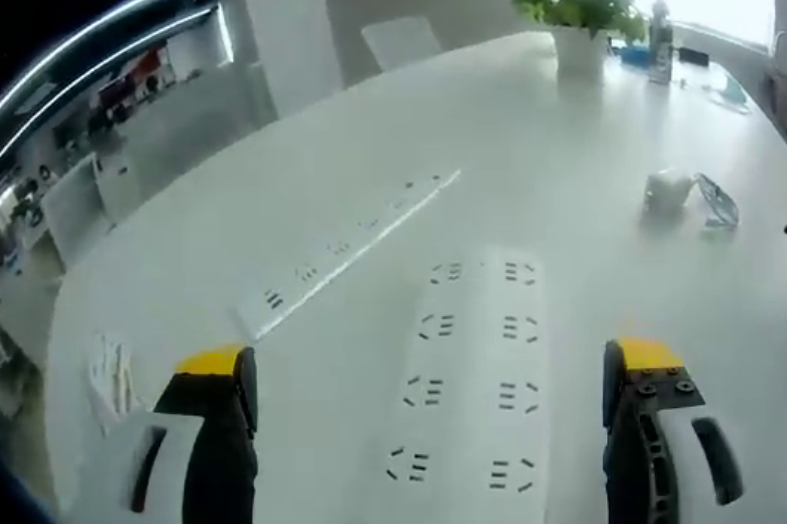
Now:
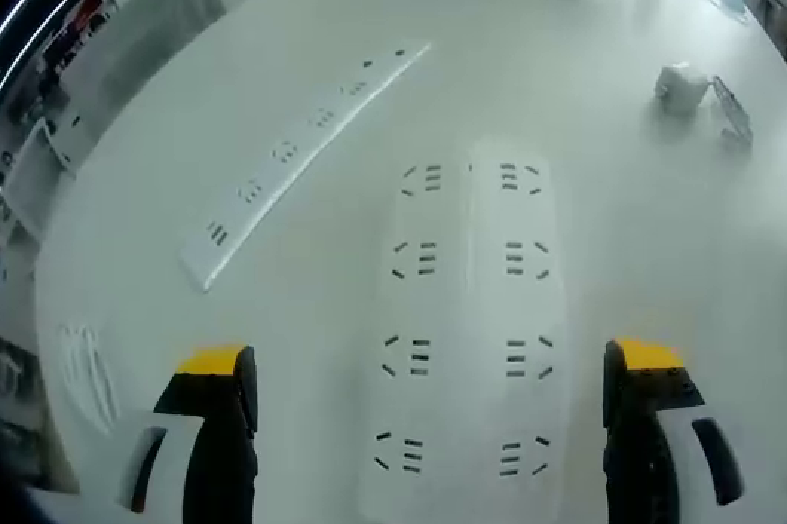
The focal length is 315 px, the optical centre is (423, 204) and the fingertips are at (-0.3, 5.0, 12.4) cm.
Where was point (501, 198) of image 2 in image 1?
[503, 286]
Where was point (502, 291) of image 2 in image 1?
[499, 349]
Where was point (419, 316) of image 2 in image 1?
[436, 364]
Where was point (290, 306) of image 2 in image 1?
[331, 360]
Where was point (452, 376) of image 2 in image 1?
[456, 406]
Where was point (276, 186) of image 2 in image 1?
[330, 271]
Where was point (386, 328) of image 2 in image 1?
[410, 372]
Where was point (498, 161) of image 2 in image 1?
[504, 260]
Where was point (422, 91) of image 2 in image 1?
[452, 208]
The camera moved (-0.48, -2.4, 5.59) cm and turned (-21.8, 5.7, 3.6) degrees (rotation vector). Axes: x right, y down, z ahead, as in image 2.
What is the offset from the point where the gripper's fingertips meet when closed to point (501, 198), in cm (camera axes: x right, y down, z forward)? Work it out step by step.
Same point in image 1: (503, 286)
Lens distortion: too large to triangulate
Depth: about 15.7 cm
Right of the camera = (x - centre x) * depth / focal length = (501 - 423) * 15.7 / 315 = 3.9 cm
Down from the camera = (y - centre y) * depth / focal length = (198 - 204) * 15.7 / 315 = -0.3 cm
From the fingertips = (right, down, depth) - fingertips = (3.9, -0.3, 15.7) - (-0.3, 5.0, 12.4) = (4.2, -5.3, 3.3) cm
Between the fingers? no
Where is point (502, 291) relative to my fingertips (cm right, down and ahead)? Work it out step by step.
Same point in image 1: (499, 349)
Lens distortion: too large to triangulate
Depth: about 12.9 cm
Right of the camera: about 3.4 cm
Down from the camera: about 3.8 cm
From the fingertips = (right, down, depth) - fingertips = (3.4, 3.8, 12.9) - (-0.3, 5.0, 12.4) = (3.7, -1.2, 0.5) cm
Between the fingers? maybe
